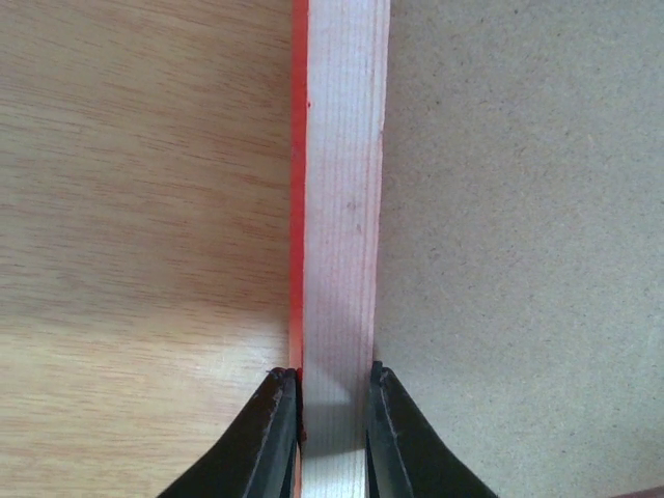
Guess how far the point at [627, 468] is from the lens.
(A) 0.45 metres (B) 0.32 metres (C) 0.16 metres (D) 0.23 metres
C
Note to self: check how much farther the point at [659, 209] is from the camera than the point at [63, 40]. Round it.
0.04 metres
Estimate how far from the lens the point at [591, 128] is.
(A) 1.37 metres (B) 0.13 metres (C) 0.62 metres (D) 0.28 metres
B
